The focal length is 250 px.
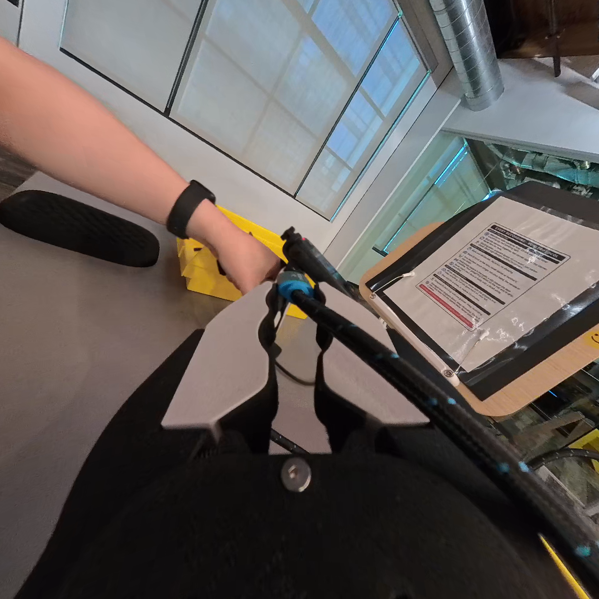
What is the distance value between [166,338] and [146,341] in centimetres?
2.3

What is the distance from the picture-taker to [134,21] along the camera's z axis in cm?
190.0

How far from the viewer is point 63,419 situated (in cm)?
19.7

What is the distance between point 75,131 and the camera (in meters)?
0.248

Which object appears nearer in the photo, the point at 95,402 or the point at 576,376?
the point at 95,402

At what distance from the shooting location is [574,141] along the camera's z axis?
7.057 ft

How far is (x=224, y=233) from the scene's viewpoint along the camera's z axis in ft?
0.985

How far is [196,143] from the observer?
2.444 meters

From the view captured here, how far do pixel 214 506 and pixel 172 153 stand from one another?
3.023m

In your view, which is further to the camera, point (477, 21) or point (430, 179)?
point (430, 179)

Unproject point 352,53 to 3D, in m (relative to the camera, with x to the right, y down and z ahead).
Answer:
(0.546, -2.539, 2.597)

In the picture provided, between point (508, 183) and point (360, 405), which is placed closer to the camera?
point (360, 405)

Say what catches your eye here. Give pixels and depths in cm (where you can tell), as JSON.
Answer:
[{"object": "black wristband", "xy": [189, 209], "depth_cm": 28.7}, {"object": "black braided HDMI cable", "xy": [405, 366]}]

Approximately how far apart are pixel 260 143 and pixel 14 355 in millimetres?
3084

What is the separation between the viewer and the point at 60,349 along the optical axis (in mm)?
235

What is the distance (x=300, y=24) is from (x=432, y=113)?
1.819 m

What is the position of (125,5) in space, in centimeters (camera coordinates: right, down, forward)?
(-127.2, -215.5, 184.2)

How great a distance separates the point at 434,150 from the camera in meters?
3.307
